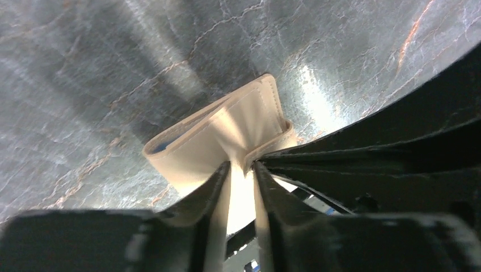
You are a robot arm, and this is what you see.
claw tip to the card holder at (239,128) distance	1.1 inches.
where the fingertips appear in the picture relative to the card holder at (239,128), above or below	Below.
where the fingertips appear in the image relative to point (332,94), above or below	Below.
